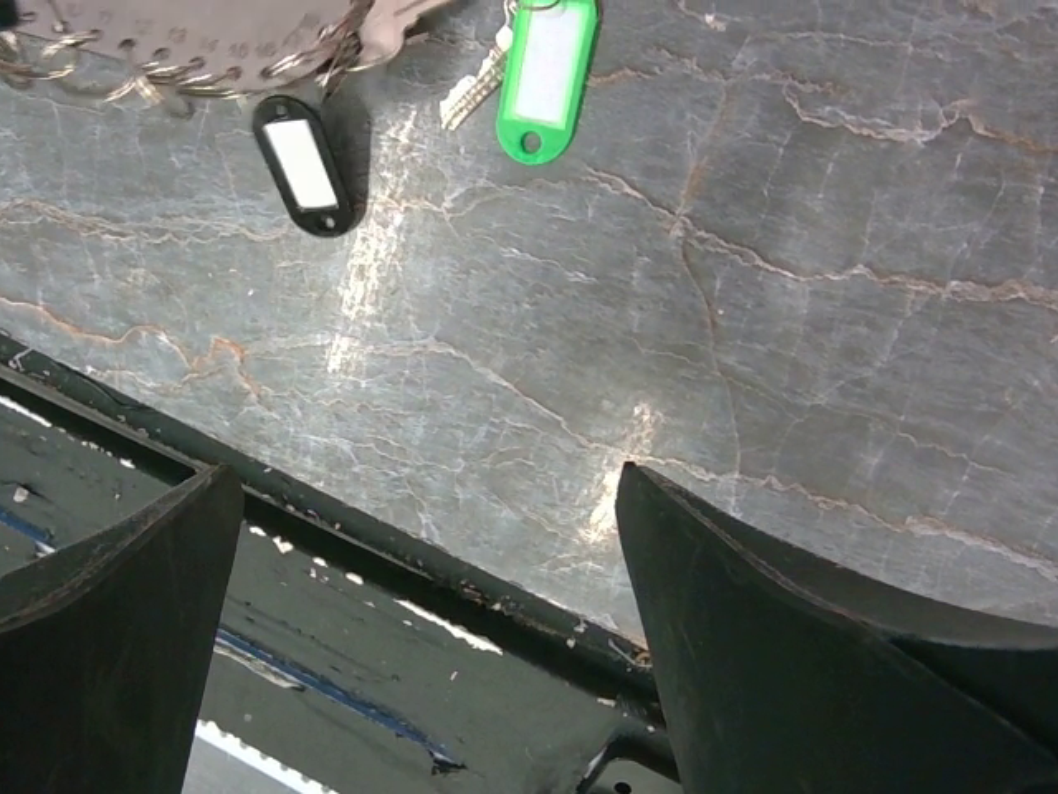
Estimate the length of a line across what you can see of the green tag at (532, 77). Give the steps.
True size ≈ 2.2 cm
Endpoints: (505, 74), (584, 85)
Size in the image = sqrt((584 - 505)^2 + (85 - 74)^2) = 80 px
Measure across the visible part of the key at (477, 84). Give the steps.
True size ≈ 3.0 cm
Endpoints: (443, 127), (511, 43)
Size in the image = sqrt((511 - 443)^2 + (127 - 43)^2) = 108 px
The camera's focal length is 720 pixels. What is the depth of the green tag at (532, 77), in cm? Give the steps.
Depth = focal length * true size / size in the image = 720 * 2.2 / 80 = 19.8 cm
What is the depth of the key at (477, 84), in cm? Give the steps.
Depth = focal length * true size / size in the image = 720 * 3.0 / 108 = 20.0 cm
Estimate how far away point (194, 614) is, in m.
0.12
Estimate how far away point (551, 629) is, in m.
0.27
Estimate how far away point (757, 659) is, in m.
0.09
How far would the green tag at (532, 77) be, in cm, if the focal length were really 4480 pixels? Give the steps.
Depth = focal length * true size / size in the image = 4480 * 2.2 / 80 = 123.2 cm
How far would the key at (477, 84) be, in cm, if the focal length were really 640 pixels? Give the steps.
Depth = focal length * true size / size in the image = 640 * 3.0 / 108 = 17.8 cm
